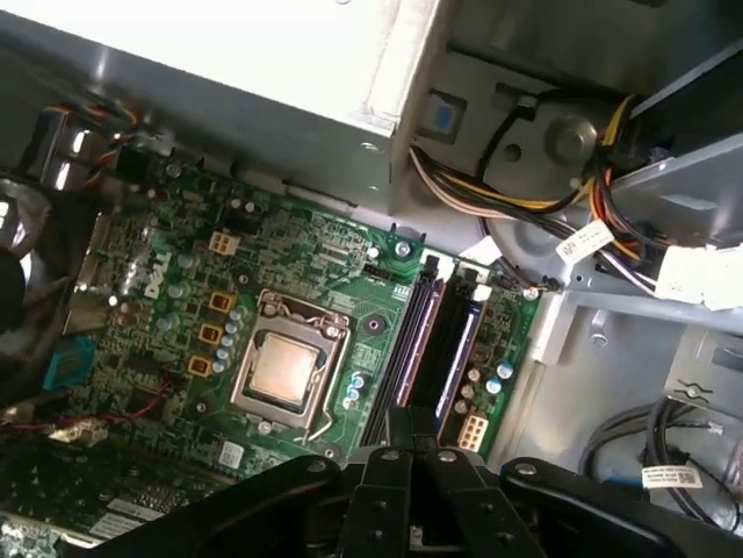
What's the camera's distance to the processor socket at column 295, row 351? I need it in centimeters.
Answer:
24.5 cm
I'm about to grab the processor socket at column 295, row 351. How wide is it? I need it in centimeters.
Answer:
5.0 cm
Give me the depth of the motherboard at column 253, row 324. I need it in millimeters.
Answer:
248 mm
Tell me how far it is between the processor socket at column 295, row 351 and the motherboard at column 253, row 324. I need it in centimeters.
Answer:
2.7 cm
